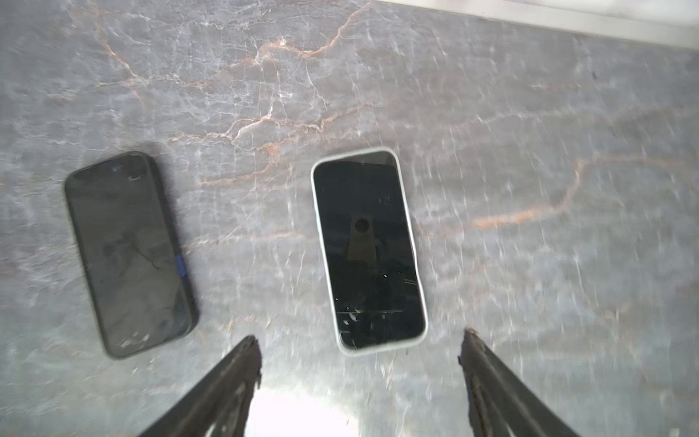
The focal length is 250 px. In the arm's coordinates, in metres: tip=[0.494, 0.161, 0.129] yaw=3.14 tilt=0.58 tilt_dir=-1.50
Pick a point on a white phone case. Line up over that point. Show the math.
White phone case: pixel (404, 343)
Going straight down, the gripper lands at: (362, 292)
Error right in the image: about 0.034 m
Error up in the image: about -0.040 m
Image right, in the arm's axes = (cos(yaw), sin(yaw)) = (cos(3.14), sin(3.14)) = (-1.000, 0.002)
Image up, in the arm's axes = (-sin(yaw), cos(yaw)) = (-0.002, -1.000)
Move = error right * image right + error up * image up = 0.034 * (-1.000, 0.002) + (-0.040) * (-0.002, -1.000) = (-0.034, 0.040) m
Goal = tip + move = (0.494, 0.161) + (-0.034, 0.040) = (0.460, 0.201) m
Length of the move = sqrt((-0.034)^2 + 0.040^2) = 0.052 m
Already lined up (within 0.02 m)? 0.052 >= 0.02, so no
